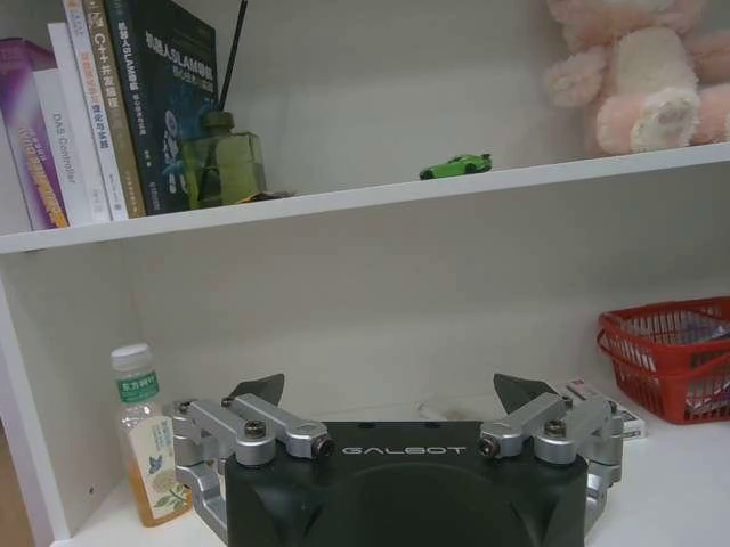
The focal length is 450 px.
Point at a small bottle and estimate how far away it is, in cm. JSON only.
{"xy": [163, 498], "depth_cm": 50.8}
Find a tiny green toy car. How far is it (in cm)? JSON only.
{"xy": [468, 164], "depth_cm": 48.8}
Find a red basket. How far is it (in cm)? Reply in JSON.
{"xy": [667, 350], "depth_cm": 54.4}
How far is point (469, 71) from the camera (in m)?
0.649
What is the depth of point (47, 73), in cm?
47.4
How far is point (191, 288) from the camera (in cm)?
70.2
